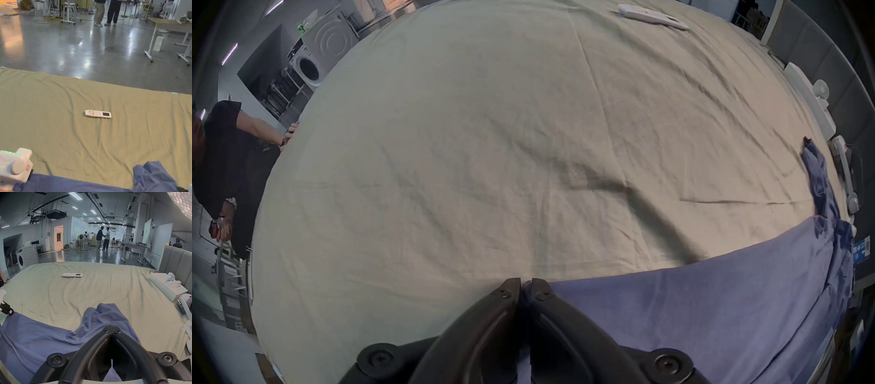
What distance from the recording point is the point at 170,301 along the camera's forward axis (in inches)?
13.18

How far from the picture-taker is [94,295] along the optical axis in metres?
0.406

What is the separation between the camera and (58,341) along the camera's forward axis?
208mm

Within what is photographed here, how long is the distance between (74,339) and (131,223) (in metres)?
7.718

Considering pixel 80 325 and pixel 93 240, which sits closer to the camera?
pixel 80 325

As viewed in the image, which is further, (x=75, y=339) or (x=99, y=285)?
(x=99, y=285)

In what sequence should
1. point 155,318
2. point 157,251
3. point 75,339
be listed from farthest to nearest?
point 157,251
point 155,318
point 75,339

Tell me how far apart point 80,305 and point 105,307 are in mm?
112

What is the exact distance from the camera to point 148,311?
11.80 inches

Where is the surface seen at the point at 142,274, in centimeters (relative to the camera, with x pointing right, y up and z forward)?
(41.7, 12.5, 63.8)

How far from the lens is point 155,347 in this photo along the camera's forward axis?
0.162 m

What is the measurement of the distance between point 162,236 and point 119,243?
416.9 cm

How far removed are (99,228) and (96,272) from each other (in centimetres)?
694.3

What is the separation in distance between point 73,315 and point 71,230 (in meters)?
7.303

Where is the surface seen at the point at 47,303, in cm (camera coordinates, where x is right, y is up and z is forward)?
(-24.3, -7.3, 35.2)

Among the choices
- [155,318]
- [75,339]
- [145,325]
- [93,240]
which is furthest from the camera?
[93,240]

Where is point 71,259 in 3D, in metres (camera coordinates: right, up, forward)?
(-1.059, 1.169, 3.223)

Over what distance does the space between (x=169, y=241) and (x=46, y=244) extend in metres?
8.239

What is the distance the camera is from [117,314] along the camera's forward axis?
28.8 centimetres

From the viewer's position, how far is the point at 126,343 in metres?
0.058

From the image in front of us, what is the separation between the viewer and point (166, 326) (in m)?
0.217

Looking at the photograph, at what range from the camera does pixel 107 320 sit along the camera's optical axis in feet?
0.878

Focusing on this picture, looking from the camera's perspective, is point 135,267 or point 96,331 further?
point 135,267
